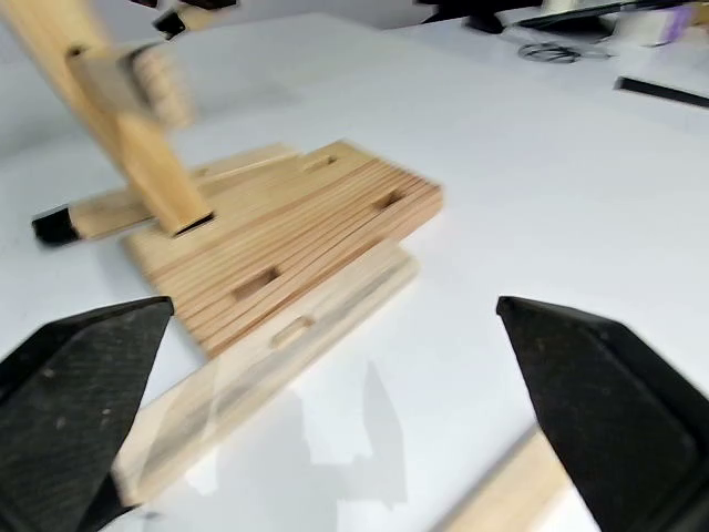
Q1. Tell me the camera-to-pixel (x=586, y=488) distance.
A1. 2.5 inches

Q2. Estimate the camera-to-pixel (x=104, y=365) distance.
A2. 2.8 inches

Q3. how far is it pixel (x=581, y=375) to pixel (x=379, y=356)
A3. 5.8 inches

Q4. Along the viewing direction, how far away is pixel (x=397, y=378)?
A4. 7.8 inches

